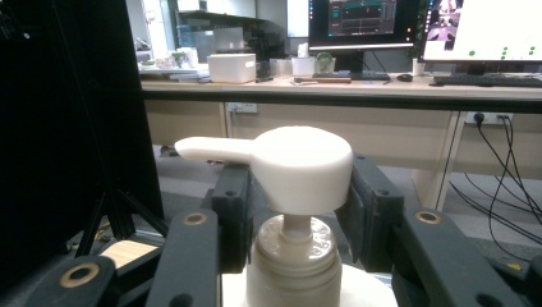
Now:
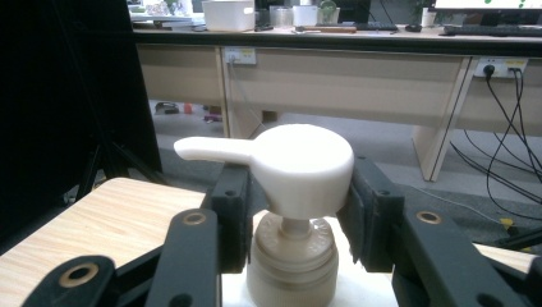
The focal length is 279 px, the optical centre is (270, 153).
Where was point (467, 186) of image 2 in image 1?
[470, 228]
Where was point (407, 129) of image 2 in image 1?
[407, 169]
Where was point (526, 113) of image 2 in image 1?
[518, 157]
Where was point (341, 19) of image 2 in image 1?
[338, 68]
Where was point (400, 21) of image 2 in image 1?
[393, 69]
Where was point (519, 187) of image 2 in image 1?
[524, 229]
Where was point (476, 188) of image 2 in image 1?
[479, 231]
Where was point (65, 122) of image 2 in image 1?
[74, 171]
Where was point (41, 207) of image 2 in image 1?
[44, 257]
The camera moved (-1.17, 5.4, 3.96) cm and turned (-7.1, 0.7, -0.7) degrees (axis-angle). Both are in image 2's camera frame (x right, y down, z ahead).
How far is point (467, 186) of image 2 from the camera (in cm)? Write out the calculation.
Match in image 1: (470, 228)
Lens distortion: small
With the camera's turn undone = (470, 228) rotated by (7.1, -0.7, 0.7) degrees = (459, 194)
Shift in x = 459 - 467 = -8 px, too small to triangulate
Estimated depth ~ 150.2 cm
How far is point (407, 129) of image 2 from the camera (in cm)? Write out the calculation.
Match in image 1: (407, 169)
Lens distortion: small
With the camera's turn undone = (407, 169) rotated by (7.1, -0.7, 0.7) degrees = (403, 136)
Shift in y = 136 - 129 = 7 px, too small to triangulate
Estimated depth ~ 208.8 cm
